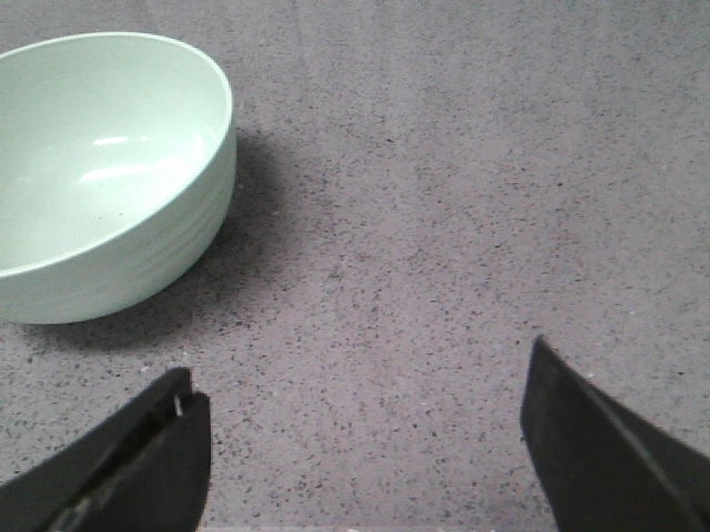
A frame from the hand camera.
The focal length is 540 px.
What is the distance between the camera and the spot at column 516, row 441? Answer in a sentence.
The spot at column 516, row 441 lies at roughly 266 mm from the camera.
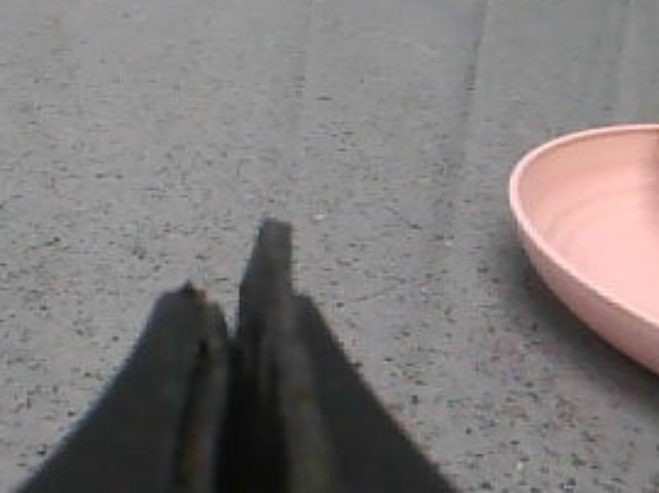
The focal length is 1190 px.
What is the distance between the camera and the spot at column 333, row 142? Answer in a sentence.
The spot at column 333, row 142 lies at roughly 485 mm from the camera.
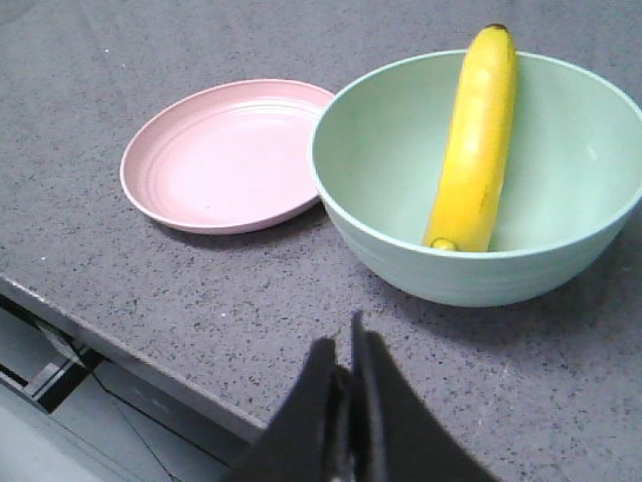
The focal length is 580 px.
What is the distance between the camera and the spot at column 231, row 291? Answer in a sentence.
The spot at column 231, row 291 lies at roughly 406 mm from the camera.
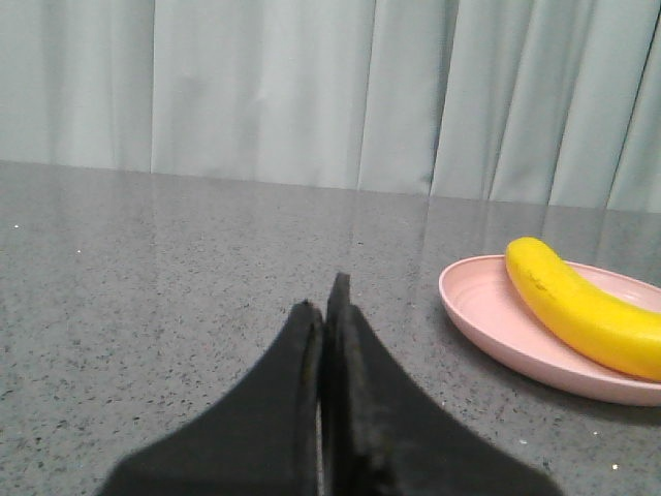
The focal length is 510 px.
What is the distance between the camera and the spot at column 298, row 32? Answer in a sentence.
The spot at column 298, row 32 lies at roughly 721 mm from the camera.
